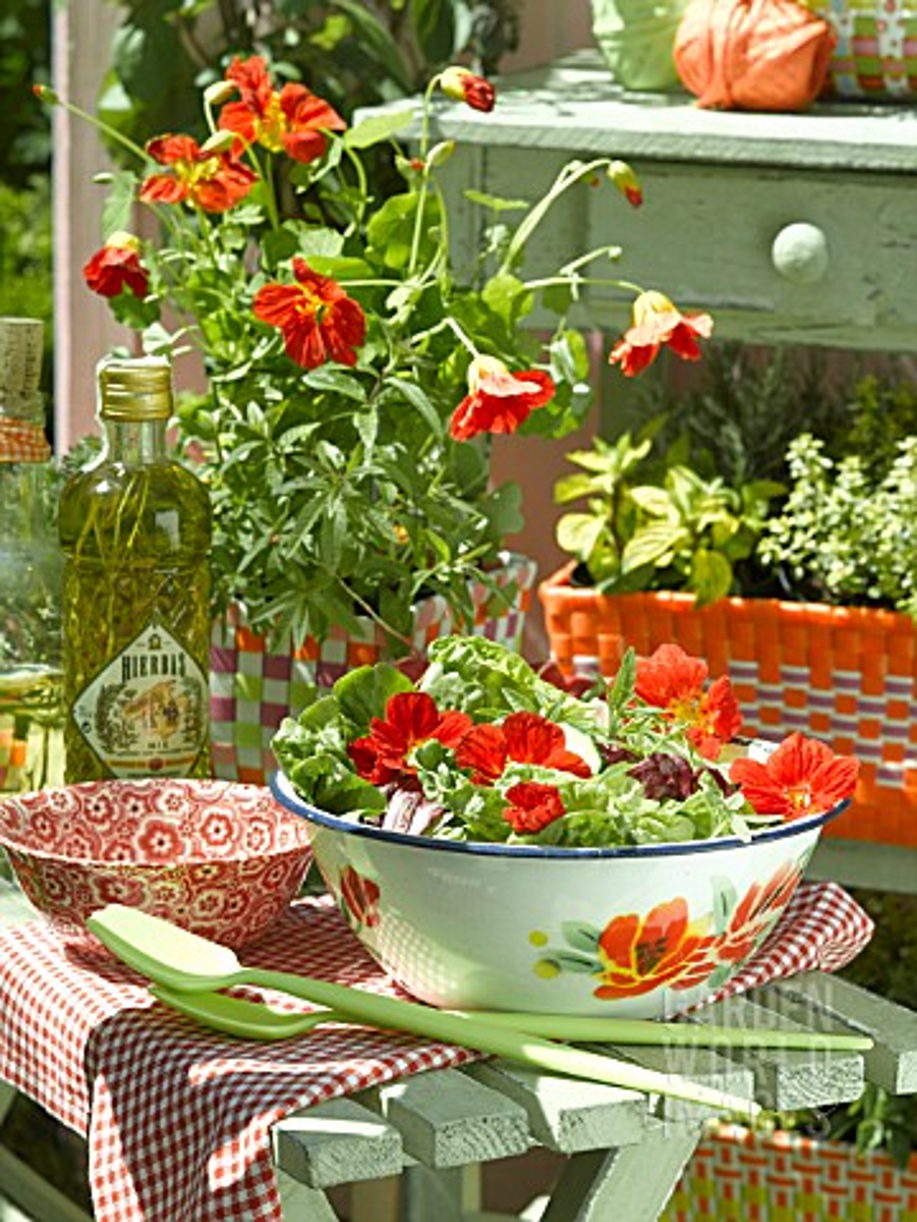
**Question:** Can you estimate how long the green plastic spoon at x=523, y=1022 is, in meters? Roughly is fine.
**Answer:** 0.3m or so.

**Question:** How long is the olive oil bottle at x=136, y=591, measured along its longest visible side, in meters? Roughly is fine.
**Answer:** 0.2m end to end.

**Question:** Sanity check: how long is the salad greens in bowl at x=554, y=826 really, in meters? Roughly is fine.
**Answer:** About 0.2m, I think.

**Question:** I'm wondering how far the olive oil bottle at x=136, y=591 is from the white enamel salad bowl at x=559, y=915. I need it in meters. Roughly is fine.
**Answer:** The distance is about 0.4m.

